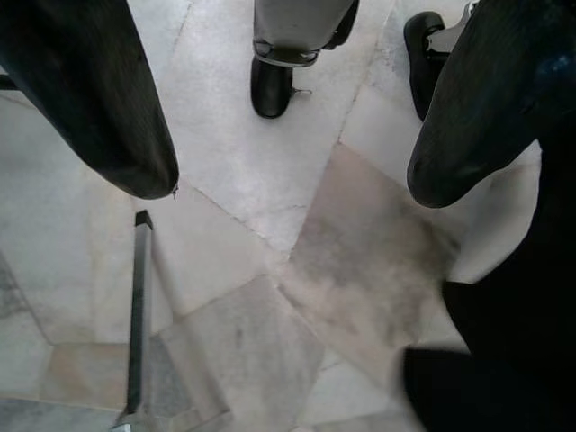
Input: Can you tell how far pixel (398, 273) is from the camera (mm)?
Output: 636 millimeters.
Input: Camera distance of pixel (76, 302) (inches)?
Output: 24.2 inches.
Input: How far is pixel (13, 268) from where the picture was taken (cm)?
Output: 62.2 centimeters.
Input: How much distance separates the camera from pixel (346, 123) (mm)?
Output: 598 millimeters.
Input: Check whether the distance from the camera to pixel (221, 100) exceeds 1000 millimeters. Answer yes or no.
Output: No.
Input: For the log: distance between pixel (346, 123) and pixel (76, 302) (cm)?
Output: 54.5 centimeters.
